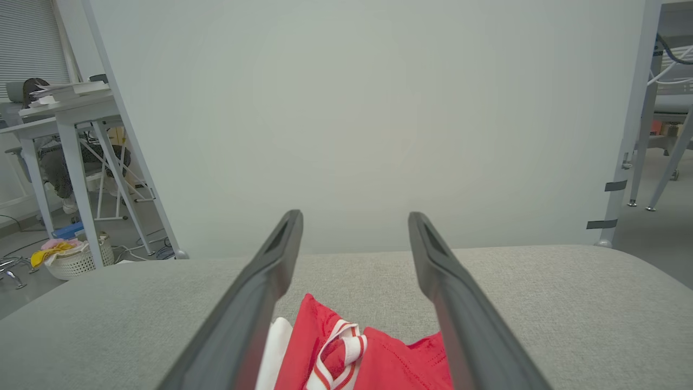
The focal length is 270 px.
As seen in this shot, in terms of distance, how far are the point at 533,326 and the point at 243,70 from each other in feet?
2.28

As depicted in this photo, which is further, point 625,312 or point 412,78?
point 412,78

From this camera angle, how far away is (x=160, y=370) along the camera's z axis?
0.926 feet

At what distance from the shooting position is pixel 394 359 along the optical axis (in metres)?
0.22

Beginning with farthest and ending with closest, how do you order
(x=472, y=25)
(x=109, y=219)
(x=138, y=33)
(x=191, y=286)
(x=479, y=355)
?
(x=109, y=219) → (x=138, y=33) → (x=472, y=25) → (x=191, y=286) → (x=479, y=355)

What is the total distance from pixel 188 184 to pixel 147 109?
8.73 inches

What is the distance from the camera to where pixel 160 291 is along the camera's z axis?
0.43 meters

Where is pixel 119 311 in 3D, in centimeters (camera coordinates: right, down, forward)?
(-34.1, 17.9, 39.1)

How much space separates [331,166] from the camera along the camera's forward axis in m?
0.66

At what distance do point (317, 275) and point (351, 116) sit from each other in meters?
0.36

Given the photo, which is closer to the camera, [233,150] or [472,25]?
[472,25]

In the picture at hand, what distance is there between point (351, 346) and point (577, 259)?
381 mm

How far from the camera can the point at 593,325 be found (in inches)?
10.69

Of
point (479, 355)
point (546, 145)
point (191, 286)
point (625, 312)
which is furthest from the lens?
point (546, 145)

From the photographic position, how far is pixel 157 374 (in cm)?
27.8

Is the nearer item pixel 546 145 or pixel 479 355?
pixel 479 355

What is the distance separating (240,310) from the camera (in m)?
0.07

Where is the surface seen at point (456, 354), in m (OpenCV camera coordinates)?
(0.027, 0.039, 0.063)

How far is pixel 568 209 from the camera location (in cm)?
59.9

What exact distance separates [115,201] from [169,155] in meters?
2.35

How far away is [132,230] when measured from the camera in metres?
1.84

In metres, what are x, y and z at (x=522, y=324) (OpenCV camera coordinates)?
(0.193, 0.143, 0.283)

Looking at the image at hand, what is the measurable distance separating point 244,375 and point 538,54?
0.66m
